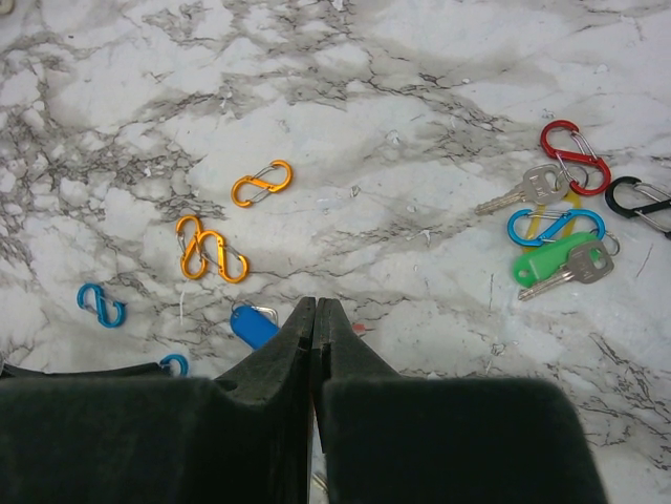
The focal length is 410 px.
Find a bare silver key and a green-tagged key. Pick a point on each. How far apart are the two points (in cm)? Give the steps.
Bare silver key: pixel (588, 265), depth ≈ 23.1 cm
Green-tagged key: pixel (535, 267), depth ≈ 23.8 cm
Difference in the image plane ≈ 2.7 cm
Depth difference = 23.8 - 23.1 = 0.7 cm
Distance = √(difference in the image plane² + depth difference²) = √(2.7² + 0.7²) = 2.8 cm
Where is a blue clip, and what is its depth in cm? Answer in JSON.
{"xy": [562, 217], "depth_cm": 23.7}
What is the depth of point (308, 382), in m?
0.074
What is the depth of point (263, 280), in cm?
29.9
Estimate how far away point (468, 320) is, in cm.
25.3
